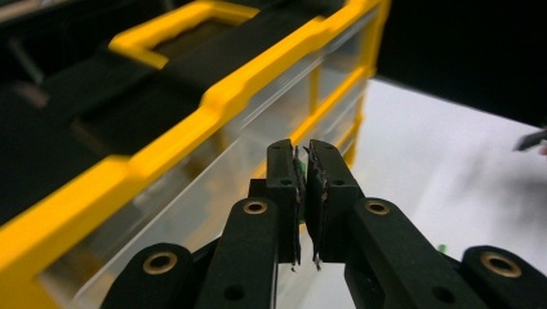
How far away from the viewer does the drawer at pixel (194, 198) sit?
Roughly 16.7 cm.
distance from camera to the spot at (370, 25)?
Roughly 32.0 cm.
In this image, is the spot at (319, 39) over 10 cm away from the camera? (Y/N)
Y.
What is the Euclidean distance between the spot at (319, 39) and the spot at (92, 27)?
Roughly 118.8 cm.
